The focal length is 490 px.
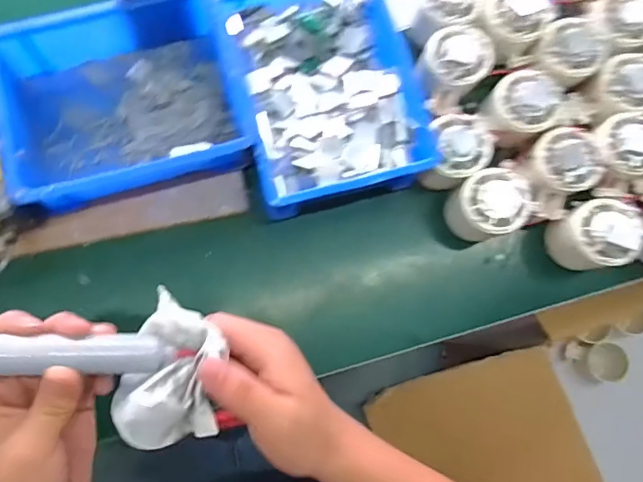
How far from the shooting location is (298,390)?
32.1 centimetres

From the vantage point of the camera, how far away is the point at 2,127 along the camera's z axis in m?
0.365

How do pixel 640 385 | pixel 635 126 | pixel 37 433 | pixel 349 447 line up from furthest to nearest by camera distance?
pixel 640 385, pixel 635 126, pixel 349 447, pixel 37 433

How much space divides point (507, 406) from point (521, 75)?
1.063ft

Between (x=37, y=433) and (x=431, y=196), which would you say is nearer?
(x=37, y=433)

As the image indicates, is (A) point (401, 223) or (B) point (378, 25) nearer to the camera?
(B) point (378, 25)

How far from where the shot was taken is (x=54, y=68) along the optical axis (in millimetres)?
427

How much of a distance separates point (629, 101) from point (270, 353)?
389mm

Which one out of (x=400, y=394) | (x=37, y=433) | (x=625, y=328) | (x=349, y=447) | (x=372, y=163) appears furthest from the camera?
(x=625, y=328)

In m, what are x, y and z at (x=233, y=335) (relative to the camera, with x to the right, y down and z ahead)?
(-0.062, 0.065, 0.332)

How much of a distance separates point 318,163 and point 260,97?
80mm

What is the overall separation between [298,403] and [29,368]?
6.74 inches

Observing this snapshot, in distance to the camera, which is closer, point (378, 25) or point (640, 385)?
point (378, 25)

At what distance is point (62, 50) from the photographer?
0.412 meters

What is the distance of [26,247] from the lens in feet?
1.326

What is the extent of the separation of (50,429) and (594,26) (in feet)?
1.793

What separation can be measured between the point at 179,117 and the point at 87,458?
28.5 cm

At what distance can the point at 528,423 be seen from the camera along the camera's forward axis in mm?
529

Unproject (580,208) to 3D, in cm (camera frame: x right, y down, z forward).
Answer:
(21.9, -2.8, 45.1)

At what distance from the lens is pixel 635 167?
1.506 ft

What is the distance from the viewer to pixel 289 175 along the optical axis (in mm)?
427

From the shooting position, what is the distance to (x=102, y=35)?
0.415 metres

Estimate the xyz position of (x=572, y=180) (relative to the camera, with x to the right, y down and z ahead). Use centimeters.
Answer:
(21.0, -5.2, 44.6)
